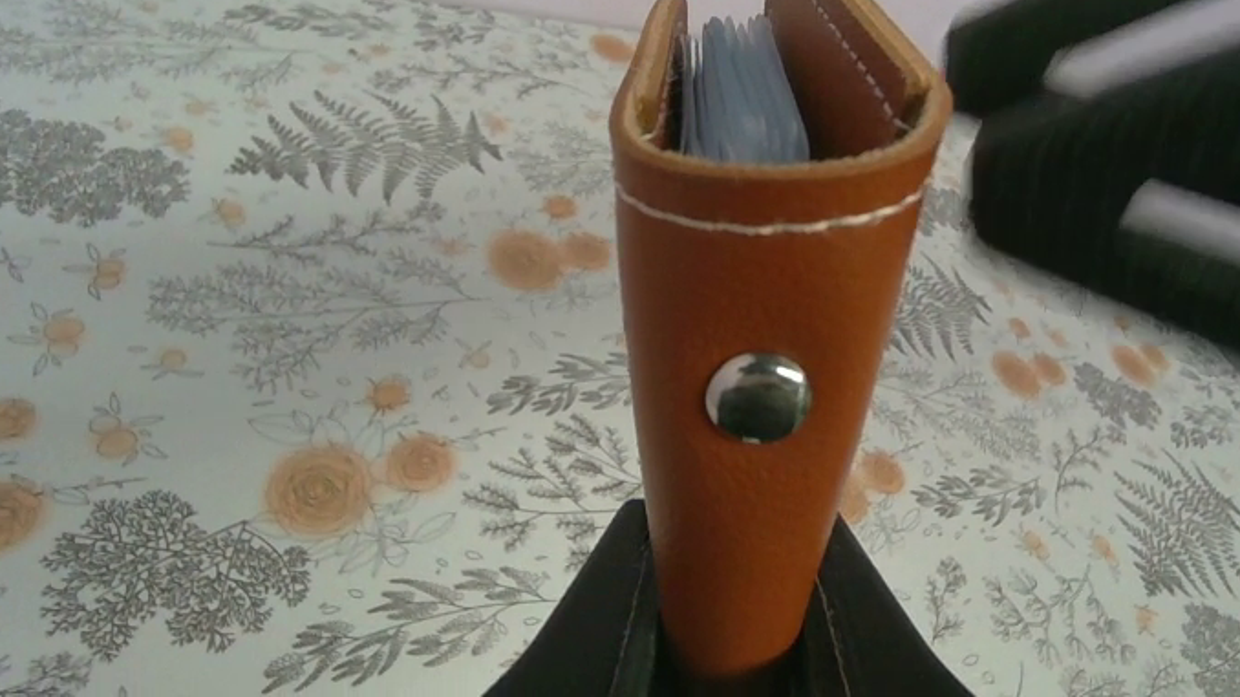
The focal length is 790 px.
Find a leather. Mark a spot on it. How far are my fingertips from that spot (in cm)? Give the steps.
Where the fingertips would meet: pixel (729, 542), depth ≈ 9.5 cm
Leather: pixel (761, 247), depth ≈ 4.7 cm
Ahead = object depth - fingertip depth = 4.7 - 9.5 = -4.8 cm
Right of the fingertips ≈ 0.1 cm
Down from the fingertips ≈ -3.5 cm
Straight-line distance = sqrt(ahead^2 + right^2 + down^2) = sqrt((-4.8)^2 + 0.1^2 + (-3.5)^2) = 5.9 cm
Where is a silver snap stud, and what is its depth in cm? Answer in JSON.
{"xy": [758, 390], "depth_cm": 5.1}
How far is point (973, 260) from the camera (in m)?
0.665
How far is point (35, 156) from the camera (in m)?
0.378
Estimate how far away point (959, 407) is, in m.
0.530
